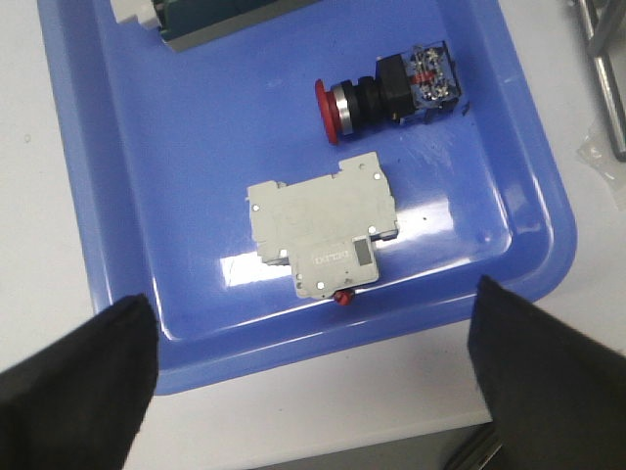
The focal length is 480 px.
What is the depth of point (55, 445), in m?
0.071
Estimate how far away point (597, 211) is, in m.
0.269
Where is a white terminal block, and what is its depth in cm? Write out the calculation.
Location: (318, 225)
Endpoints: (258, 251), (395, 212)
Apparent span = sqrt((395 - 258)^2 + (251 - 212)^2) = 142 px
Real span: about 7.6 cm
Depth = focal length * real span / apparent span = 480 * 7.6 / 142 = 25.7 cm
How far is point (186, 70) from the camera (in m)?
0.319
